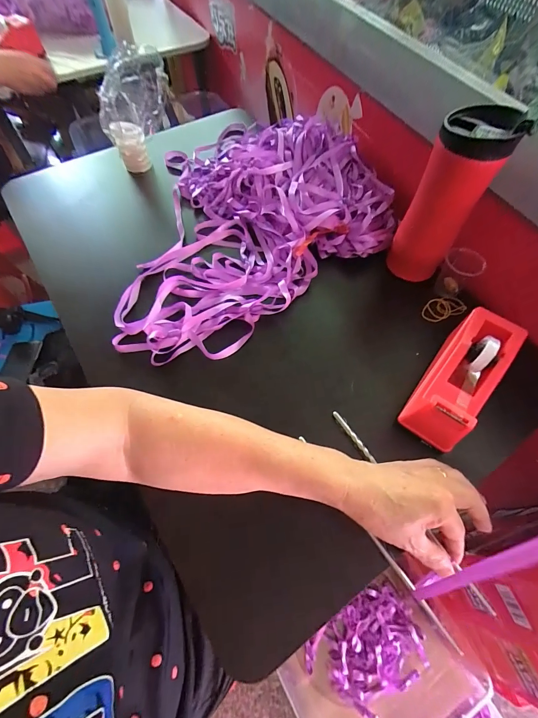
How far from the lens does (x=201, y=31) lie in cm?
115.9

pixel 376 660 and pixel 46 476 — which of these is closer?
pixel 46 476

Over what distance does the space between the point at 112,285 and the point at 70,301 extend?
0.141m

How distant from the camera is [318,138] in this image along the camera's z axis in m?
0.527

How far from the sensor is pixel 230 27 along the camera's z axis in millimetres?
908

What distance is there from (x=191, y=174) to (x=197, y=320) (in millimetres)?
325

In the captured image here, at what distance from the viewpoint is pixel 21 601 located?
19.6 centimetres

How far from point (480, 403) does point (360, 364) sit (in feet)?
1.077

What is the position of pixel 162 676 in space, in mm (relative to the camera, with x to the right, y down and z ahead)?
(-108, 322, 311)

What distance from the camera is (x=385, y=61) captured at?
2.246 ft

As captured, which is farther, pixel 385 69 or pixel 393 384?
pixel 385 69

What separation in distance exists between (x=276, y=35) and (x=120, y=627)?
1.037 meters

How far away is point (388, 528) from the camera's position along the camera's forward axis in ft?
0.856

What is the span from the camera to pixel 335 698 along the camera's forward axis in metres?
0.589

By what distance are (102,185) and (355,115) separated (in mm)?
481

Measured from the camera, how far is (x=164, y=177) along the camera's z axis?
0.621 meters

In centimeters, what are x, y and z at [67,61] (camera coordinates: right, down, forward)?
(-58.0, -85.2, 94.2)

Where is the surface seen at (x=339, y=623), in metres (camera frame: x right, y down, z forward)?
(0.146, 0.550, 0.638)

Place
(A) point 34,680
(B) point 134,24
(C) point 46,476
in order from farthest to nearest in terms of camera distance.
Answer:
(B) point 134,24 > (C) point 46,476 > (A) point 34,680

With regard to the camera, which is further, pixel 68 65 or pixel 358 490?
pixel 68 65

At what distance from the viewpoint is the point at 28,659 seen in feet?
0.631

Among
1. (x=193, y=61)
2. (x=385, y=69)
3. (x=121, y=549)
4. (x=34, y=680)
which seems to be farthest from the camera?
(x=193, y=61)

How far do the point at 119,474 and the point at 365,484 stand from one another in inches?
8.92
